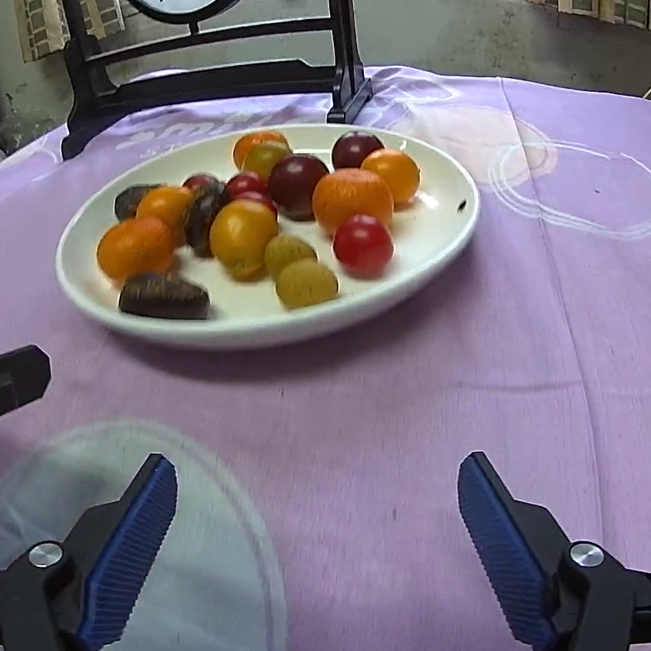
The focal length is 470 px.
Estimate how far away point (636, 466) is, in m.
0.152
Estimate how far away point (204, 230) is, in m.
0.252
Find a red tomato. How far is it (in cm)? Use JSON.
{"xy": [361, 243], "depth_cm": 22.6}
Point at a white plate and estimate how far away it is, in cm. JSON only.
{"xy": [433, 229], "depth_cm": 26.7}
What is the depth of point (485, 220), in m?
0.284
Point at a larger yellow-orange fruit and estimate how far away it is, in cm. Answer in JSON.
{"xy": [344, 194], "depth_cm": 24.8}
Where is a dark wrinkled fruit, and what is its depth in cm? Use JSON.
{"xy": [148, 295], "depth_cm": 19.8}
